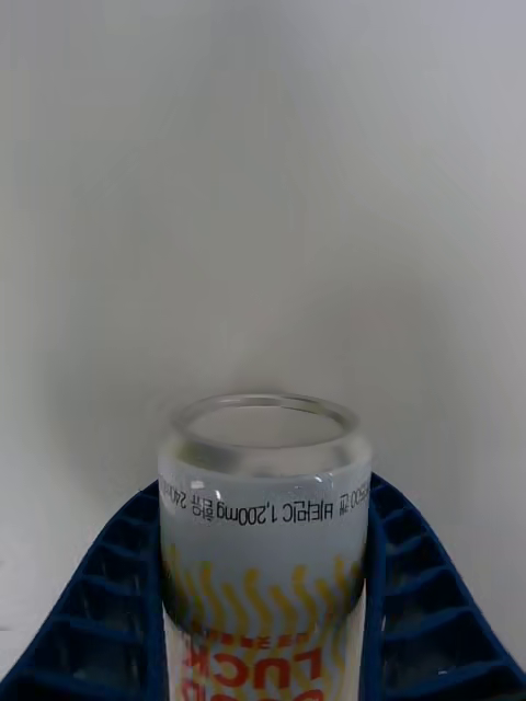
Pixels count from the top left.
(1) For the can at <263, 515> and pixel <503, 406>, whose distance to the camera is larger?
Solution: Farther: pixel <503, 406>
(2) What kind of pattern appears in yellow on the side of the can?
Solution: Wavy vertical lines
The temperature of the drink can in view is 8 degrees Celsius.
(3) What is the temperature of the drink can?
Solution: 8 degrees Celsius
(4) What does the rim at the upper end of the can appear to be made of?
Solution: The rim appears to be made of silver-coloured metal.
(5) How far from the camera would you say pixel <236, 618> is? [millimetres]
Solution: Approximately 88 millimeters.
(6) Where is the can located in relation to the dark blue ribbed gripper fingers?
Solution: The can is between the two dark blue ribbed gripper fingers.
